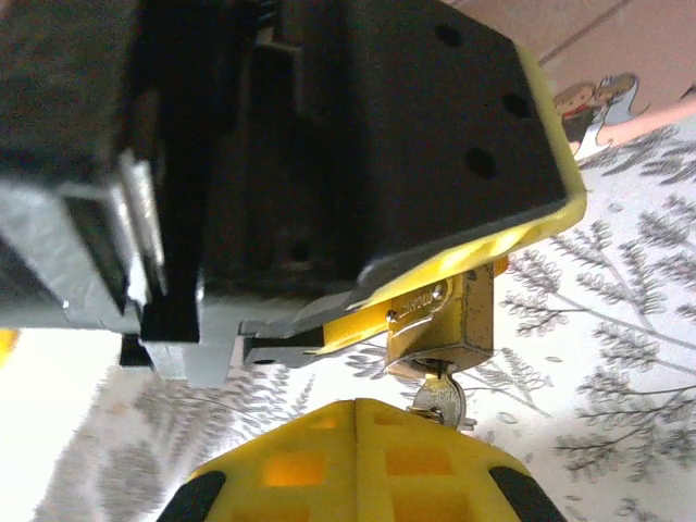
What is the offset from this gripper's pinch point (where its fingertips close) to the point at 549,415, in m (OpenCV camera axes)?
(0.069, 0.019, 0.055)

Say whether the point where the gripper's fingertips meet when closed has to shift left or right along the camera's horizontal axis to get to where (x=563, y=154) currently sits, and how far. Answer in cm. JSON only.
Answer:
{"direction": "right", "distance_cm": 3.5}

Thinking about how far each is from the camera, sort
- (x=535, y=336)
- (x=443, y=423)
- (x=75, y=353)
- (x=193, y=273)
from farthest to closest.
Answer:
(x=75, y=353)
(x=535, y=336)
(x=443, y=423)
(x=193, y=273)

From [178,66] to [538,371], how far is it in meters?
0.152

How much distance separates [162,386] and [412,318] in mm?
243

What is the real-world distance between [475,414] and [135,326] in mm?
135

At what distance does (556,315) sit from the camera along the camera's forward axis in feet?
0.515

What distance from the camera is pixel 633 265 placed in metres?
0.147

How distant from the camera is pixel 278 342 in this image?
94mm

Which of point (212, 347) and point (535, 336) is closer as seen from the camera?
point (212, 347)

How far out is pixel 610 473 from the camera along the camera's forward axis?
13.4 cm

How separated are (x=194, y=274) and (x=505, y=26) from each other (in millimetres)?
97

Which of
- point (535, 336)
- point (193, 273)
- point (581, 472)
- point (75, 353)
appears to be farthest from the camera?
point (75, 353)

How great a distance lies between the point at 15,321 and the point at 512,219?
7.7 cm

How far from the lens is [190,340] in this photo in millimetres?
67

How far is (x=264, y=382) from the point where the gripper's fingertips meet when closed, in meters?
0.147

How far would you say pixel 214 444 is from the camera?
0.773 feet

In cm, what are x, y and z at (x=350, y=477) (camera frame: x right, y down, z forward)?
(0.0, 3.2, 6.1)

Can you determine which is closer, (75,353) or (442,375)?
(442,375)

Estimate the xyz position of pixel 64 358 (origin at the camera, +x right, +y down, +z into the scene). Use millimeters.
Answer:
(-251, 86, 369)

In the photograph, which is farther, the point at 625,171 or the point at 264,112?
the point at 625,171

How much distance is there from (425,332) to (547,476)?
0.098 m

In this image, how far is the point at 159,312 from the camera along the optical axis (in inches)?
2.56

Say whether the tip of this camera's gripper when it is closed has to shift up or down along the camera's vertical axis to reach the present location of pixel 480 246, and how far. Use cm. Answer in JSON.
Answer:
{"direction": "up", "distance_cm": 3.8}

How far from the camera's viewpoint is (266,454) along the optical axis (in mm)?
69

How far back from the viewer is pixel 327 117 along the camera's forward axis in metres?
0.066

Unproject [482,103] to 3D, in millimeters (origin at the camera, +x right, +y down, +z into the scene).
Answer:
(21, -26, 69)
